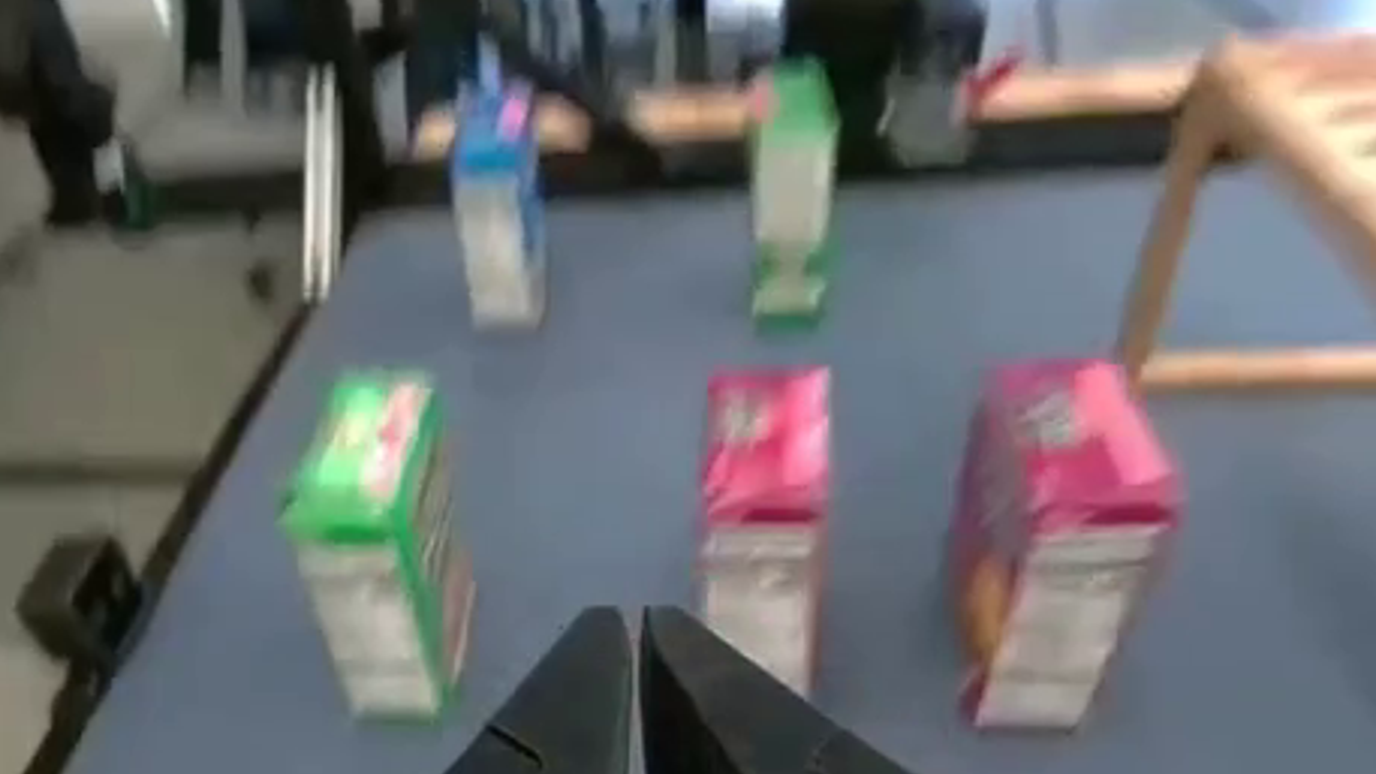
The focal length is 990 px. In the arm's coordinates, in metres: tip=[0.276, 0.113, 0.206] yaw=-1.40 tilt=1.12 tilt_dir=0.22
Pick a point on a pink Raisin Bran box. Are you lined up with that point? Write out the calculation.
Pink Raisin Bran box: pixel (1067, 483)
Where the gripper would land if it went straight down: below the picture
Error right in the picture ≈ 0.110 m
Error up in the picture ≈ 0.112 m
Picture right, in the arm's axes = (cos(yaw), sin(yaw)) = (cos(-1.40), sin(-1.40)) = (0.170, -0.985)
Picture up, in the arm's axes = (-sin(yaw), cos(yaw)) = (0.985, 0.170)
Move = error right · picture right + error up · picture up = 0.110 · (0.170, -0.985) + 0.112 · (0.985, 0.170) = (0.129, -0.089) m
New position = tip + move = (0.276, 0.113) + (0.129, -0.089) = (0.405, 0.024) m
Length of the move = √(0.129² + (-0.089)²) = 0.157 m
Lined up (within 0.02 m)? 0.157 ≥ 0.02, so no
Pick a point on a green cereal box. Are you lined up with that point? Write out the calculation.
Green cereal box: pixel (365, 507)
Where the gripper would land if it went straight down: below the picture
Error right in the picture ≈ -0.071 m
Error up in the picture ≈ 0.120 m
Picture right, in the arm's axes = (cos(yaw), sin(yaw)) = (cos(-1.40), sin(-1.40)) = (0.170, -0.985)
Picture up, in the arm's axes = (-sin(yaw), cos(yaw)) = (0.985, 0.170)
Move = error right · picture right + error up · picture up = -0.071 · (0.170, -0.985) + 0.120 · (0.985, 0.170) = (0.106, 0.090) m
New position = tip + move = (0.276, 0.113) + (0.106, 0.090) = (0.382, 0.203) m
Length of the move = √(0.106² + 0.090²) = 0.139 m
Lined up (within 0.02 m)? 0.139 ≥ 0.02, so no
